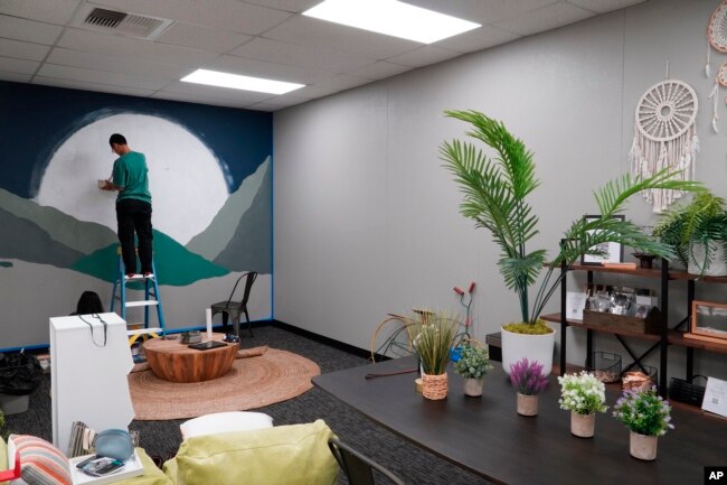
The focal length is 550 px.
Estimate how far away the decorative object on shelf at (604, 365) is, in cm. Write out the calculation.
Endpoints: (606, 351), (606, 383)
Actual size ≈ 20.9 cm
Size in pixels = 383 - 351 = 32 px
Distance = focal length · actual size / size in pixels = 550 · 20.9 / 32 = 359.2 cm
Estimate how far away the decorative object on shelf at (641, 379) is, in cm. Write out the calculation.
Endpoints: (621, 379), (657, 376)
Actual size ≈ 20.8 cm
Size in pixels = √((657 - 621)² + (379 - 376)²) = 36 px
Distance = focal length · actual size / size in pixels = 550 · 20.8 / 36 = 317.8 cm
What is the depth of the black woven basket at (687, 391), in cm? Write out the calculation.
Endpoints: (669, 389), (705, 389)
Actual size ≈ 19.8 cm
Size in pixels = 705 - 669 = 36 px
Distance = focal length · actual size / size in pixels = 550 · 19.8 / 36 = 302.5 cm
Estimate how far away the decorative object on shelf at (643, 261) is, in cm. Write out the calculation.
Endpoints: (634, 256), (656, 256)
Actual size ≈ 13.2 cm
Size in pixels = 656 - 634 = 22 px
Distance = focal length · actual size / size in pixels = 550 · 13.2 / 22 = 330.0 cm
